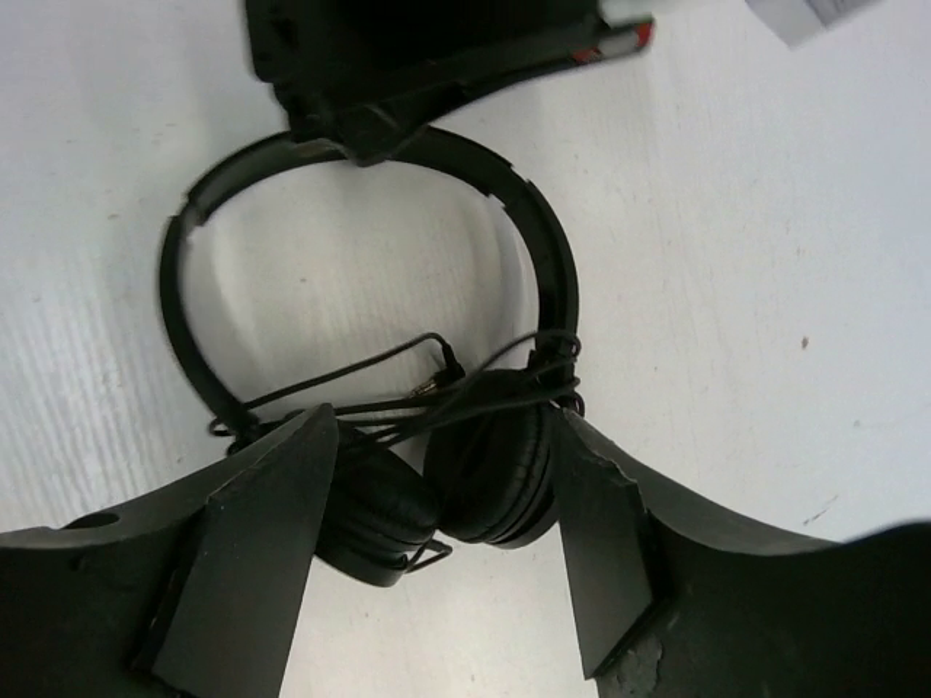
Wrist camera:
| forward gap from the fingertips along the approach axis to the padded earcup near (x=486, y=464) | 23mm. |
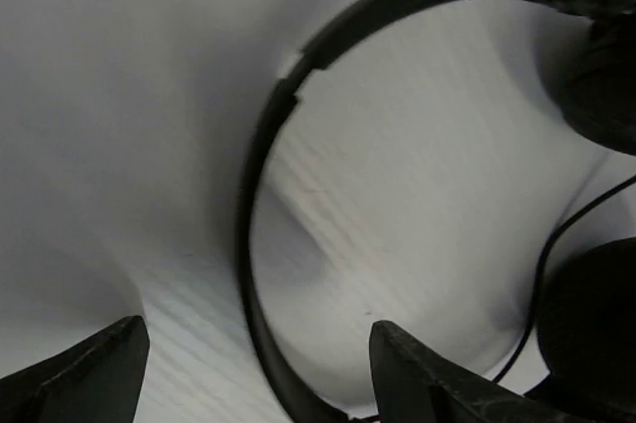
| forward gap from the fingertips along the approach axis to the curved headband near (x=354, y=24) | 46mm. |
